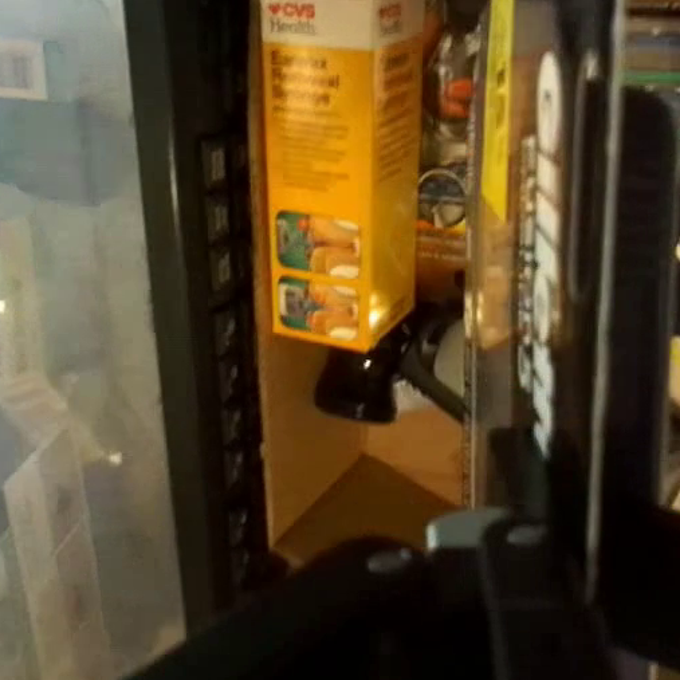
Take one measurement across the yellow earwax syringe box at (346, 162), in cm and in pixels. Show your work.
Real size ~ 5.6 cm
Endpoints: (266, 162), (417, 162)
Size in the image = 417 - 266 = 151 px
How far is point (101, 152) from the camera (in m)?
0.458
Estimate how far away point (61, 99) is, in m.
0.435
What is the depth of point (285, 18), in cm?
33.2
